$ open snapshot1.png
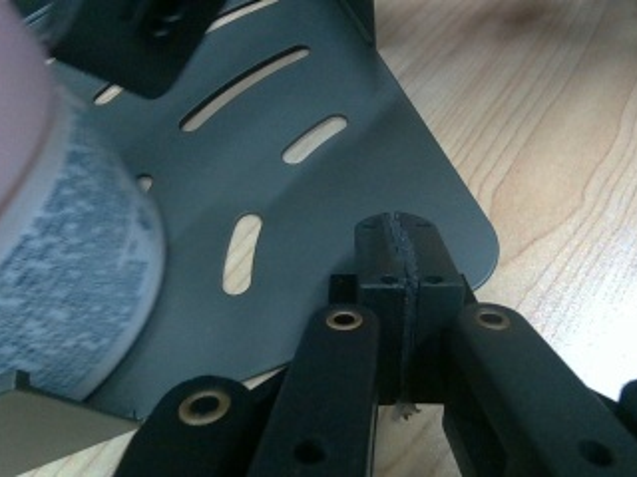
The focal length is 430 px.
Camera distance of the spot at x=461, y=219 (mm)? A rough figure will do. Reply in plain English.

The spot at x=461, y=219 lies at roughly 118 millimetres from the camera.

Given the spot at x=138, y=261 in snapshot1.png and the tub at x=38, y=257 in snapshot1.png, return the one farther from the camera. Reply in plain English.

Comparing the spot at x=138, y=261 in snapshot1.png with the tub at x=38, y=257 in snapshot1.png, the object at greater depth is the spot at x=138, y=261 in snapshot1.png.

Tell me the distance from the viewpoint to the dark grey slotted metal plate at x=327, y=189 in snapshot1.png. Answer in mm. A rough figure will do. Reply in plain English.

The dark grey slotted metal plate at x=327, y=189 in snapshot1.png lies at roughly 130 millimetres from the camera.

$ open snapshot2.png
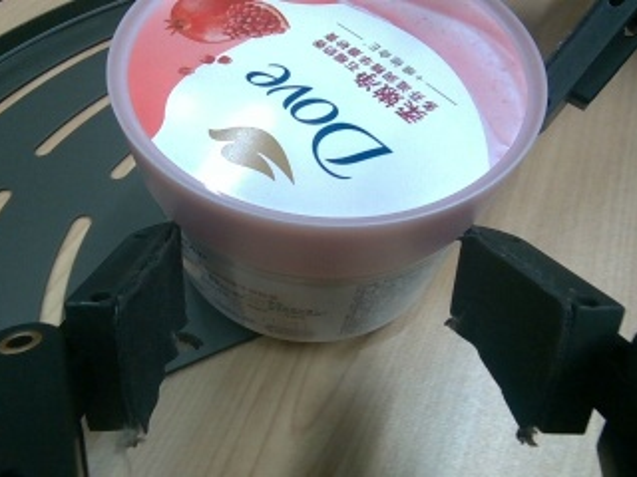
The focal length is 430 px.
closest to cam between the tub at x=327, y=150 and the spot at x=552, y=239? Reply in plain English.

Depth-wise, of the tub at x=327, y=150 and the spot at x=552, y=239, the nearer is the tub at x=327, y=150.

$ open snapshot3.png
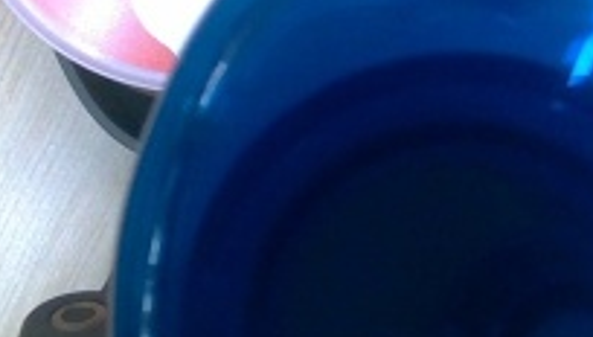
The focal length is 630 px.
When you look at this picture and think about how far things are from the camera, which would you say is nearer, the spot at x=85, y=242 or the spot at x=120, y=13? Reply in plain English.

Of the spot at x=85, y=242 and the spot at x=120, y=13, the shallower in depth is the spot at x=120, y=13.

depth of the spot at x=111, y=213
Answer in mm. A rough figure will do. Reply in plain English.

The z-distance from the camera to the spot at x=111, y=213 is 195 millimetres.

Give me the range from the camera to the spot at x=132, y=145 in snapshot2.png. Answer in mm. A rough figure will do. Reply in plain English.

The distance between the lens and the spot at x=132, y=145 in snapshot2.png is 75 millimetres.

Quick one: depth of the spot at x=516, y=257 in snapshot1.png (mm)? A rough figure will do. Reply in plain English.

The distance between the lens and the spot at x=516, y=257 in snapshot1.png is 111 millimetres.

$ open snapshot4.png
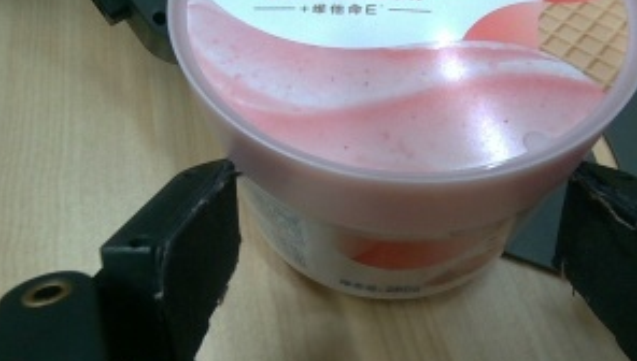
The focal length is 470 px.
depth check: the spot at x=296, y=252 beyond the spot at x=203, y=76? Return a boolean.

True

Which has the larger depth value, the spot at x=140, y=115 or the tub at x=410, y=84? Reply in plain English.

Of the spot at x=140, y=115 and the tub at x=410, y=84, the one farther from the camera is the spot at x=140, y=115.

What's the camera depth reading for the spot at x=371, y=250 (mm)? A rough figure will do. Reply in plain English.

The depth of the spot at x=371, y=250 is 86 millimetres.

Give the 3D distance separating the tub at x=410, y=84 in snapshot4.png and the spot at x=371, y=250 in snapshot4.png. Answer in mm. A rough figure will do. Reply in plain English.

The Euclidean distance from the tub at x=410, y=84 in snapshot4.png to the spot at x=371, y=250 in snapshot4.png measures 32 millimetres.

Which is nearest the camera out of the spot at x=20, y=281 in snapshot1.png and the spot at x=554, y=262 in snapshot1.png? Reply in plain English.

Of the spot at x=20, y=281 in snapshot1.png and the spot at x=554, y=262 in snapshot1.png, the lower depth value goes to the spot at x=20, y=281 in snapshot1.png.

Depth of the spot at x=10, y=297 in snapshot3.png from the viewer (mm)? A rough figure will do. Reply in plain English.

The z-distance from the camera to the spot at x=10, y=297 in snapshot3.png is 197 millimetres.

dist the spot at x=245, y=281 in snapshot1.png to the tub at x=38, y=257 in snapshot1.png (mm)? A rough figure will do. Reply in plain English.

Going straight from the spot at x=245, y=281 in snapshot1.png to the tub at x=38, y=257 in snapshot1.png covers 48 millimetres.

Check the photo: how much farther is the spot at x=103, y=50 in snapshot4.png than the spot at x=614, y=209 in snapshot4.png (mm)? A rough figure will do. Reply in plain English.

The front-to-back separation from the spot at x=614, y=209 in snapshot4.png back to the spot at x=103, y=50 in snapshot4.png is 121 millimetres.

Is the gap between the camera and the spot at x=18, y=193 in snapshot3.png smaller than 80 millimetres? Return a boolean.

False

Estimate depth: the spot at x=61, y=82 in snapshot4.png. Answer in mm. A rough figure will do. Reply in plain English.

The distance between the camera and the spot at x=61, y=82 in snapshot4.png comes out to 187 millimetres.

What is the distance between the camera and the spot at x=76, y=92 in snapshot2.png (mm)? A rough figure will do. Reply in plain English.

Measured from the camera, the spot at x=76, y=92 in snapshot2.png is 202 millimetres away.

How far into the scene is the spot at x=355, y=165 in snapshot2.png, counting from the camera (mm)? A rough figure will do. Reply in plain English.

Measured from the camera, the spot at x=355, y=165 in snapshot2.png is 74 millimetres away.

